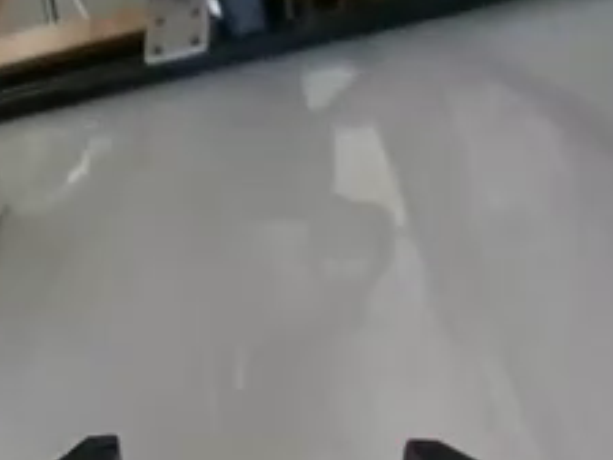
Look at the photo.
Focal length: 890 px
The actual distance between the surface at (328, 254) and the surface at (554, 436) is close to 16.6 centimeters.
Of the surface at (589, 333) and the surface at (328, 254), the camera is farther from the surface at (328, 254).
Measured in 3D, the distance from the surface at (589, 333) to the surface at (110, 142) is 36.1 centimeters.
The surface at (28, 72) has a depth from the camera of 74.1 centimeters.
In the comparison between the surface at (110, 142) and the surface at (554, 436), the closer to the camera is the surface at (554, 436).
Between the surface at (53, 273) and the surface at (77, 148), the one closer to the camera is the surface at (53, 273).
The vector from the surface at (53, 273) to the surface at (28, 72) has a length of 28.3 centimeters.
